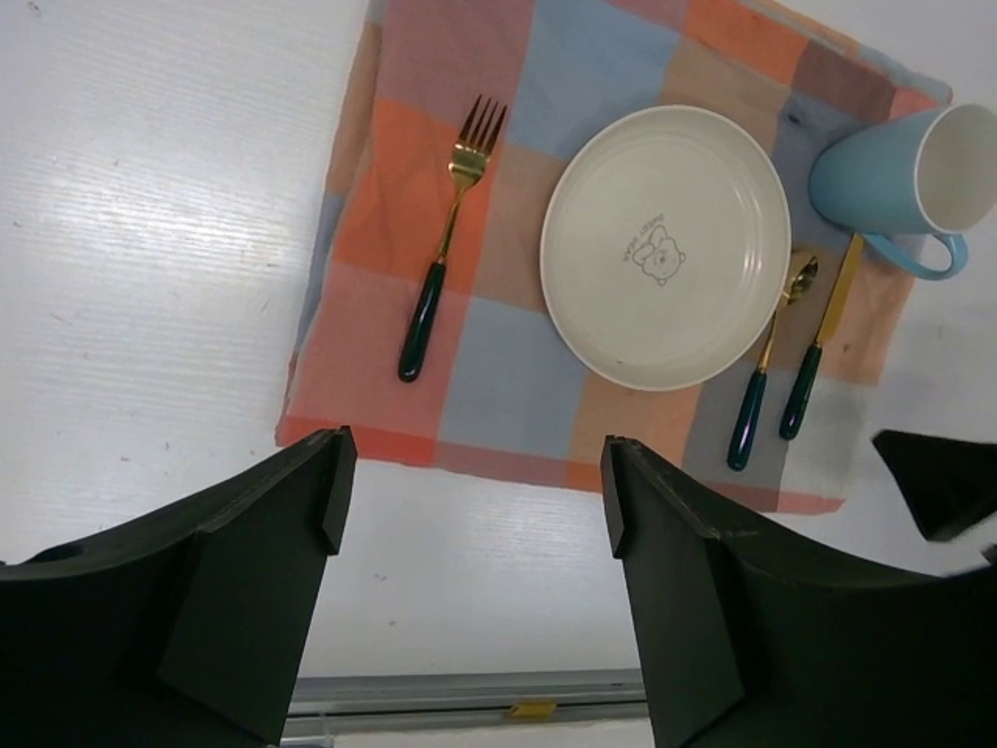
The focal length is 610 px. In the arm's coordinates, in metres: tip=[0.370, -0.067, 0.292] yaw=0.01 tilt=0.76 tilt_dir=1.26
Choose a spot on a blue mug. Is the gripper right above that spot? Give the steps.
Blue mug: pixel (912, 179)
Going straight down, the gripper lands at: (371, 337)
Gap right in the image ≈ 0.328 m
Gap up in the image ≈ 0.105 m
Image right, in the arm's axes = (cos(yaw), sin(yaw)) = (cos(0.01), sin(0.01)) = (1.000, 0.010)
Image up, in the arm's axes = (-sin(yaw), cos(yaw)) = (-0.010, 1.000)
Move = gap right * image right + gap up * image up = 0.328 * (1.000, 0.010) + 0.105 * (-0.010, 1.000) = (0.327, 0.108) m
New position = tip + move = (0.370, -0.067) + (0.327, 0.108) = (0.697, 0.041) m
Length of the move = sqrt(0.327^2 + 0.108^2) = 0.344 m
Lined up (within 0.02 m)? 0.344 >= 0.02, so no
